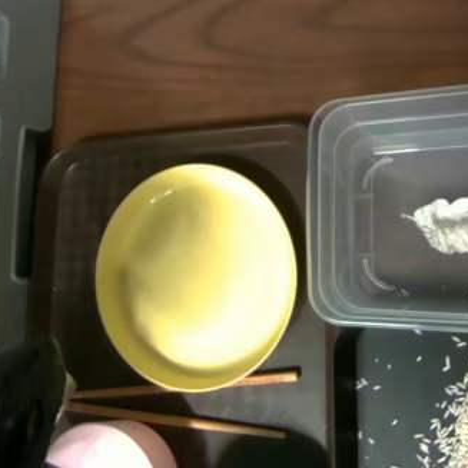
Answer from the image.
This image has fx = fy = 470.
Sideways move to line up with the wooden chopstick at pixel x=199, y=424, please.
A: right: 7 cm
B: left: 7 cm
B: left: 7 cm
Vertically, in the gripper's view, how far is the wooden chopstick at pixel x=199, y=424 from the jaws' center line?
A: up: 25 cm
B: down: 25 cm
B: down: 25 cm
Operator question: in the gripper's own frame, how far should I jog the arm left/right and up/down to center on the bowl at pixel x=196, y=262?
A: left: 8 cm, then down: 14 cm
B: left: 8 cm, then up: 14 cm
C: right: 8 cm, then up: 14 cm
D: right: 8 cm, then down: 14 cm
A: left: 8 cm, then down: 14 cm
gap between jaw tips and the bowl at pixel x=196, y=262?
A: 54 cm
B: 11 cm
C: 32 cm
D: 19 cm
C: 32 cm
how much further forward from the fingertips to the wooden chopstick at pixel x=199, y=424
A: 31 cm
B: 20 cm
B: 20 cm
